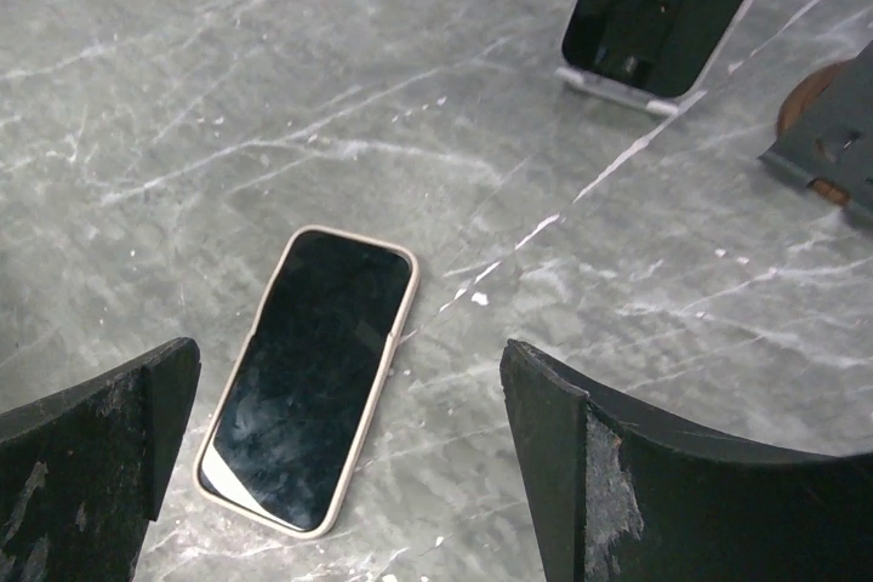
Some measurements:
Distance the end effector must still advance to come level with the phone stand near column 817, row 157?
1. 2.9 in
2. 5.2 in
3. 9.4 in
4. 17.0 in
2
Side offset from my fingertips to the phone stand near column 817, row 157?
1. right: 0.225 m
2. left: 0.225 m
1
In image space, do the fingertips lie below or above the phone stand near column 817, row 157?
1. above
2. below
2
